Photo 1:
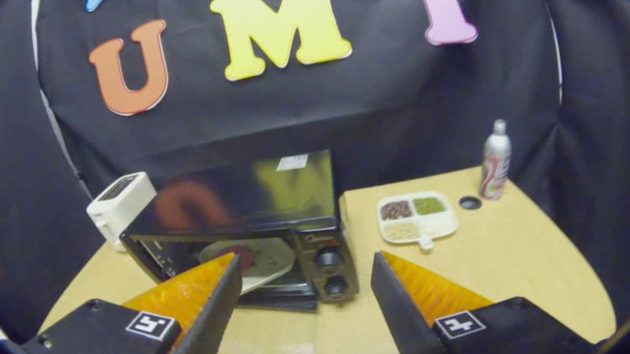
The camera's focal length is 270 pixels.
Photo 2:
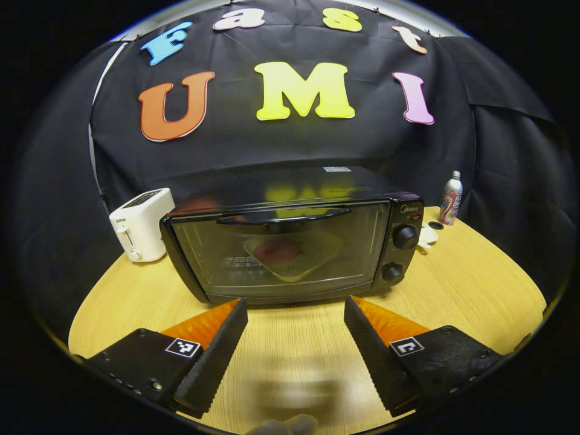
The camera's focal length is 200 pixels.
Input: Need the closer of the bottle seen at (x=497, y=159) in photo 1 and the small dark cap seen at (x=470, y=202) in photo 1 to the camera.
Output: bottle
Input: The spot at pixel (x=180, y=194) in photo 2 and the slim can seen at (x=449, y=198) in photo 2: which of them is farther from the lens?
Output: spot at pixel (x=180, y=194) in photo 2
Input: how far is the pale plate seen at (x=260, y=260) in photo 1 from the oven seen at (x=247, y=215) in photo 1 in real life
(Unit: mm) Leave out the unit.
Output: 154
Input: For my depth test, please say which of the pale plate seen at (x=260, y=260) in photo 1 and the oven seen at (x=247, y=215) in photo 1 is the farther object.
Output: pale plate
